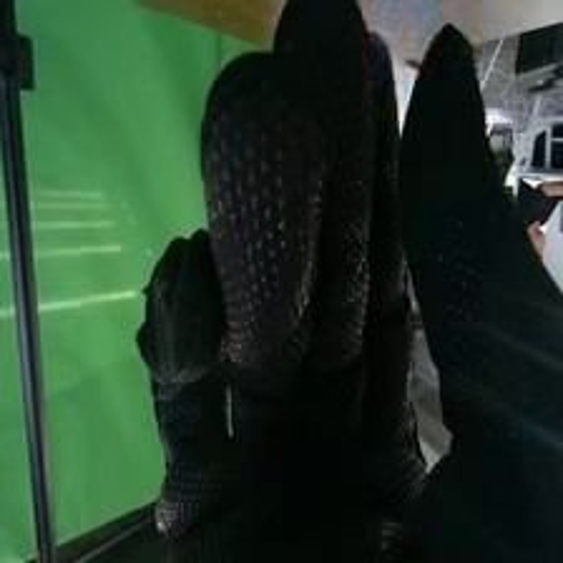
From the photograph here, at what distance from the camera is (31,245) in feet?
1.10

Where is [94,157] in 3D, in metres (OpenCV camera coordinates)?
(-0.675, -0.245, 1.001)

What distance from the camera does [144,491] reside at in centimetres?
129.6

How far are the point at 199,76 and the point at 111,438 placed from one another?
3.005ft

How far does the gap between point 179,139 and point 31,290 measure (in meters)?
0.88

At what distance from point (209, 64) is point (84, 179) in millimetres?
527

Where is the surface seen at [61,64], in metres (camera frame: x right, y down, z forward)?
(-0.729, -0.397, 0.921)

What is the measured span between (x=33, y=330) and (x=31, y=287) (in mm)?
29

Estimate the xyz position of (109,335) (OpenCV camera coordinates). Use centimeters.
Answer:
(-68.7, 12.4, 110.8)

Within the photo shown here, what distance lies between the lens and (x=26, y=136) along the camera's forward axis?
2.990ft

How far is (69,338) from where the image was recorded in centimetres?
104.0

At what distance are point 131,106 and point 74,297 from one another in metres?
0.45

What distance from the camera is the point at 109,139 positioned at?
101.4 centimetres

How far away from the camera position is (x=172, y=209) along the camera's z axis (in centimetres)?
116.7

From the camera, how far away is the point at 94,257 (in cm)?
104.5

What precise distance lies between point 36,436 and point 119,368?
0.88 m

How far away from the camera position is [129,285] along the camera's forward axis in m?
1.12

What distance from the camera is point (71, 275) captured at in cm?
101.9
